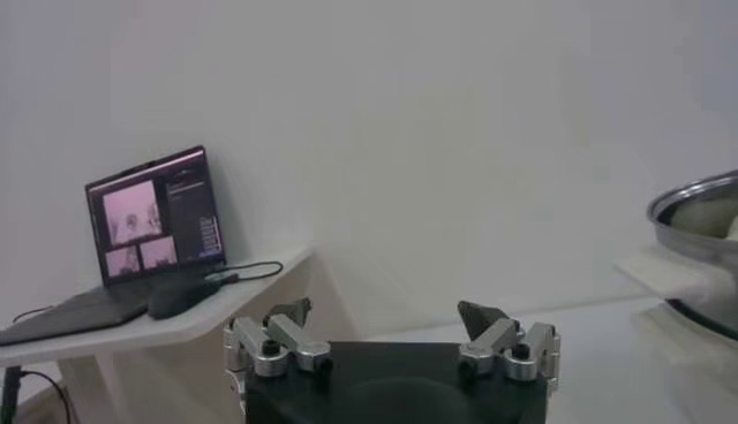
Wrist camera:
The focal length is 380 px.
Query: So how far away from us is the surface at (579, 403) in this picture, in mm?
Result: Approximately 443 millimeters.
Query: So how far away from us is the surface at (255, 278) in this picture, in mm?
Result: Approximately 609 millimeters.
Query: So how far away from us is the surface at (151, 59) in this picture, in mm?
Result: Approximately 814 millimeters.
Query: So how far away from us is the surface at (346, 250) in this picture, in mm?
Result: Approximately 756 millimeters.
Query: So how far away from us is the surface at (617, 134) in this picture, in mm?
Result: Approximately 596 millimeters.
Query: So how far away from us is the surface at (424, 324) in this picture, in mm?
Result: Approximately 734 millimeters.
